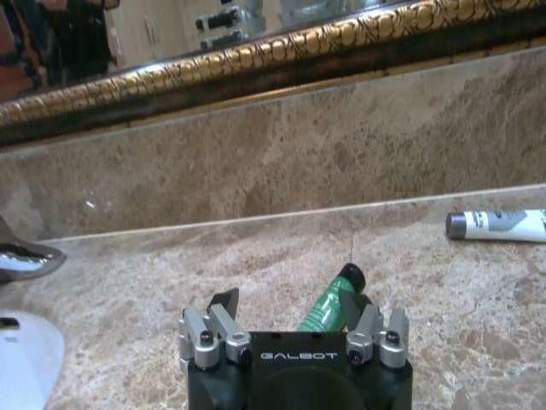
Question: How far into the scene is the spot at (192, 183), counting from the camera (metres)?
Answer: The depth is 0.406 metres.

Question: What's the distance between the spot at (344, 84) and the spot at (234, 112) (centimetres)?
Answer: Approximately 14.2 centimetres.

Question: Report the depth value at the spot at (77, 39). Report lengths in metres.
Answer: 1.206 metres.

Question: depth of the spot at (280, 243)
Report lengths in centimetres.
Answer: 35.1 centimetres from the camera.

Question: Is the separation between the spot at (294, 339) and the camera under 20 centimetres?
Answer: yes

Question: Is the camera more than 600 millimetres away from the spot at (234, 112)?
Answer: no

